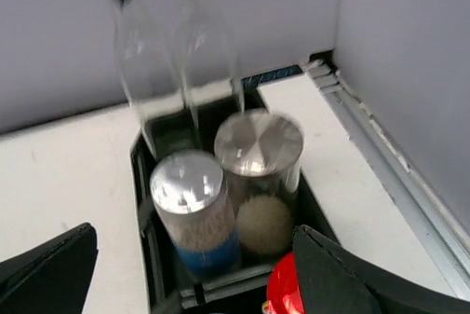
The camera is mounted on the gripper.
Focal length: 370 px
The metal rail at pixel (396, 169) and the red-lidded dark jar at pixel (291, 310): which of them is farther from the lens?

the metal rail

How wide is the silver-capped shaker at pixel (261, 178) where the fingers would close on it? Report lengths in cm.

6.1 cm

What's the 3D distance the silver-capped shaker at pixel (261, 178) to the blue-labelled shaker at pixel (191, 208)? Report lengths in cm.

5.6 cm

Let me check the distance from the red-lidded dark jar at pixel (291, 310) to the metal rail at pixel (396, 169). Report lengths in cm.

32.2 cm

